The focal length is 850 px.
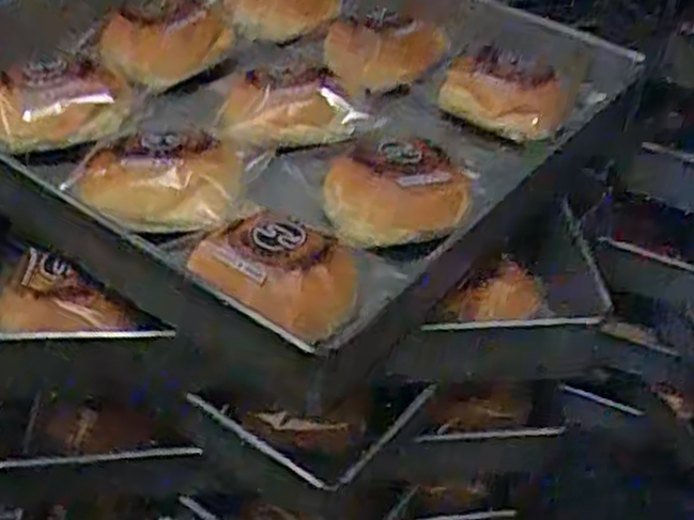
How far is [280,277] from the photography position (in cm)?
46.1

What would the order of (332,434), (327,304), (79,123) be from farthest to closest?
(79,123) → (332,434) → (327,304)

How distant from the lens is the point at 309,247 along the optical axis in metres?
0.482

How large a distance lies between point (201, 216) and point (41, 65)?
0.196 m

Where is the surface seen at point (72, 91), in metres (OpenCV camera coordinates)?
(-0.191, -0.118, 0.598)

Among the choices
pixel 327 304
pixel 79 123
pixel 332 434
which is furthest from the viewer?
pixel 79 123

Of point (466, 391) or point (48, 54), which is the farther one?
point (48, 54)

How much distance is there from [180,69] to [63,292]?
0.759 ft

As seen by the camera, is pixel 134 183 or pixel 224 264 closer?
pixel 224 264

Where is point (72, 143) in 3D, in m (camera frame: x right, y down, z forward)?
(-0.185, -0.079, 0.580)

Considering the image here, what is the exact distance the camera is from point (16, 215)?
1.760 ft

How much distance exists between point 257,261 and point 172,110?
0.212 metres

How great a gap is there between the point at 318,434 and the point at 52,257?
198 mm

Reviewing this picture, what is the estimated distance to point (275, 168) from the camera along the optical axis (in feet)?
1.924

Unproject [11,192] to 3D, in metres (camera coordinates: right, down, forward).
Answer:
(-0.207, -0.041, 0.530)

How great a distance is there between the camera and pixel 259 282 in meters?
0.458

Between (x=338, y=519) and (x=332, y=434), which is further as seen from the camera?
(x=338, y=519)

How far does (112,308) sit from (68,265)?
0.127 ft

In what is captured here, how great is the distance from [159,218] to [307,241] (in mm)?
96

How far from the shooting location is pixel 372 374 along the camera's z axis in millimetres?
477

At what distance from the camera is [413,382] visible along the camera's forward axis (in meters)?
0.480

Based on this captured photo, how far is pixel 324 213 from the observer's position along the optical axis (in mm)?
563

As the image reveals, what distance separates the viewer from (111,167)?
0.537 metres
